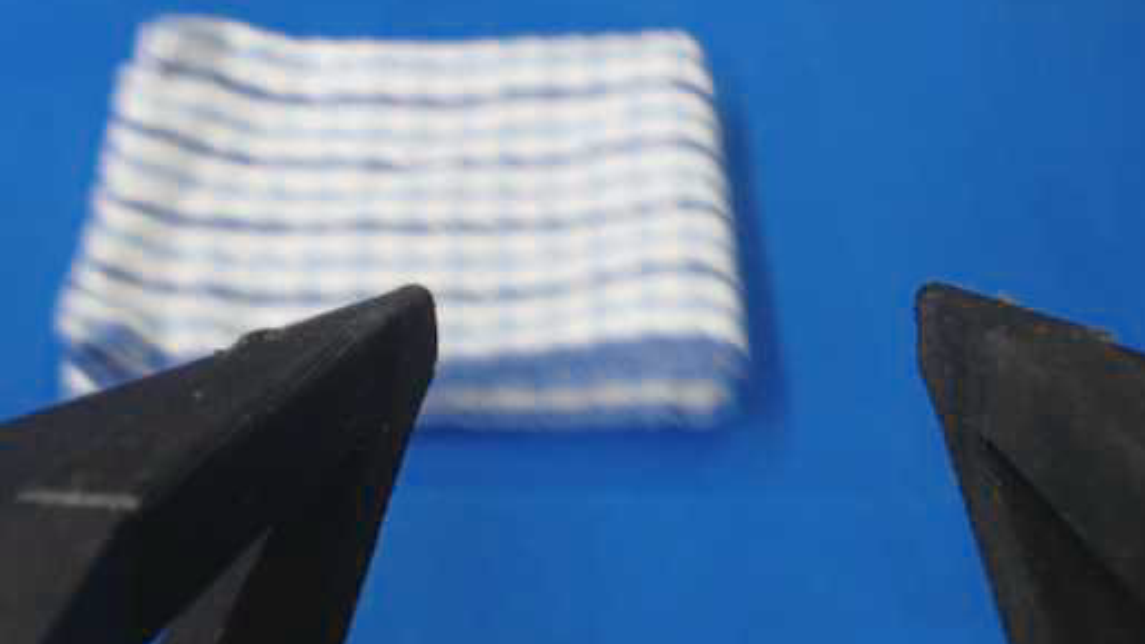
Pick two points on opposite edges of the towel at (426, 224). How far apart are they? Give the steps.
Actual size ≈ 17.3 cm
Opposite edges: (90, 214), (734, 234)
Size in pixels = √((734 - 90)² + (234 - 214)²) = 644 px
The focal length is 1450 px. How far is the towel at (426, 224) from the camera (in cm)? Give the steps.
Depth = focal length × actual size / size in pixels = 1450 × 17.3 / 644 = 39.0 cm
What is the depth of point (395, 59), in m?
0.448
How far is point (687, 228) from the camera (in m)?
0.398
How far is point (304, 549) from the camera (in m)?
0.125
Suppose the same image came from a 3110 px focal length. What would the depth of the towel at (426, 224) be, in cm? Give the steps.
Depth = focal length × actual size / size in pixels = 3110 × 17.3 / 644 = 83.5 cm
